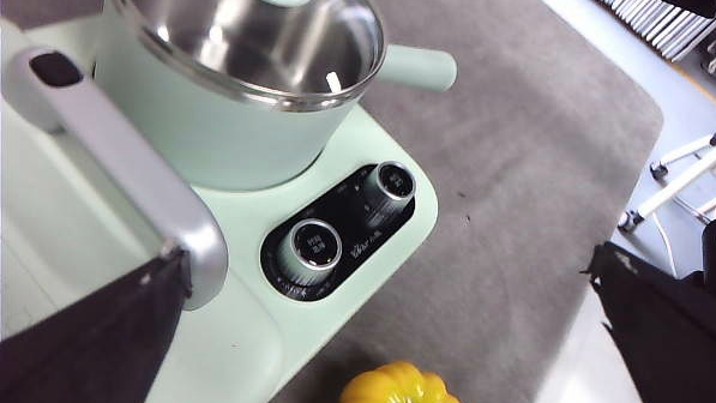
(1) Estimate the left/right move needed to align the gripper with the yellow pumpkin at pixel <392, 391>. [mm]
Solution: left: 1mm
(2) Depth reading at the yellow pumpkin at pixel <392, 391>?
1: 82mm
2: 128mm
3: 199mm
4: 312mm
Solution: 4
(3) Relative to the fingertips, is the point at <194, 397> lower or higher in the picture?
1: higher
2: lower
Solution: 2
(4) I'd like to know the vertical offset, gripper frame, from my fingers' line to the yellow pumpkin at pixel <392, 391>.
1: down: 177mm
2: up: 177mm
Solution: 1
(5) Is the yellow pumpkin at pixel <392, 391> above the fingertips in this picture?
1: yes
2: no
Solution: 2
